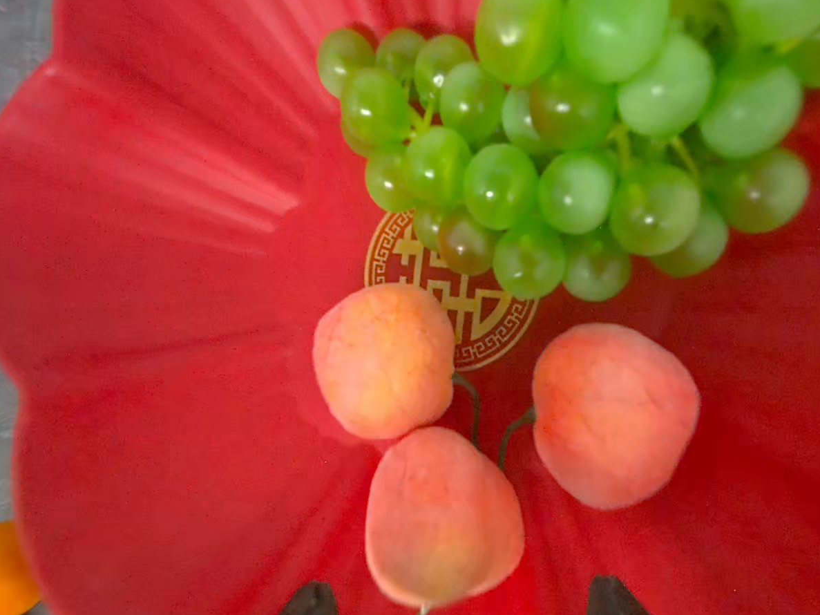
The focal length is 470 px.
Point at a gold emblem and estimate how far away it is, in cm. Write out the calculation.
Location: (490, 318)
Edges: (370, 246), (513, 346)
Span in the image = √((513 - 370)² + (346 - 246)²) = 174 px
Real span ≈ 5.8 cm
Depth = focal length × real span / span in the image = 470 × 5.8 / 174 = 15.7 cm
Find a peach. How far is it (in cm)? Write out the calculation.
Location: (614, 388)
Edges: (567, 490), (646, 337)
Span in the image = √((646 - 567)² + (490 - 337)²) = 172 px
Real span ≈ 4.0 cm
Depth = focal length × real span / span in the image = 470 × 4.0 / 172 = 10.9 cm
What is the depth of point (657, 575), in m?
0.117
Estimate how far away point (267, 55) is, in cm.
15.2
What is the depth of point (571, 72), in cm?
9.5
